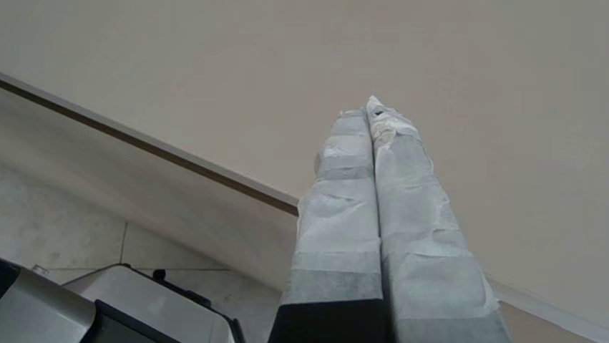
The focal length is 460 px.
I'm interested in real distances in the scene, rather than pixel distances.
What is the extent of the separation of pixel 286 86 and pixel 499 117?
0.353 feet

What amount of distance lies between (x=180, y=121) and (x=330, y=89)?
0.077 metres

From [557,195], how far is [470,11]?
0.349 feet

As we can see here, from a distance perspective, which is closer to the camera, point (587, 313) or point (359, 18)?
point (587, 313)

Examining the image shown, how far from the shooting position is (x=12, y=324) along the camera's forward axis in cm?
24.1

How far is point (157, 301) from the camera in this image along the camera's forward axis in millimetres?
868

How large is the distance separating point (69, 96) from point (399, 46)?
17.3cm

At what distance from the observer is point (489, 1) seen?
239mm

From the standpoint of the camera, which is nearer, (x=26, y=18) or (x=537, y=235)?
(x=537, y=235)

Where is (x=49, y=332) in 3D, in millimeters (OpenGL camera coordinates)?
(-126, -80, -240)

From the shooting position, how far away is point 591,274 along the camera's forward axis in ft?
0.634

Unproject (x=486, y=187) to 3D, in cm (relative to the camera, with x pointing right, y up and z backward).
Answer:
(8.4, -0.7, -20.9)

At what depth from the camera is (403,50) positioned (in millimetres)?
236

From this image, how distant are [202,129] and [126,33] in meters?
0.076

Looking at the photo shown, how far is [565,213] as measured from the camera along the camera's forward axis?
0.202 m

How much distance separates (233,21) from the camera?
251 millimetres

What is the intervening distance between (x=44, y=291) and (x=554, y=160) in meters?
0.266

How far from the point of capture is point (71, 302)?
25.3 cm

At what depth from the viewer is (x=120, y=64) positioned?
9.83 inches

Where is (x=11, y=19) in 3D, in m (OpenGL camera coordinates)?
(-0.162, 0.084, -0.259)
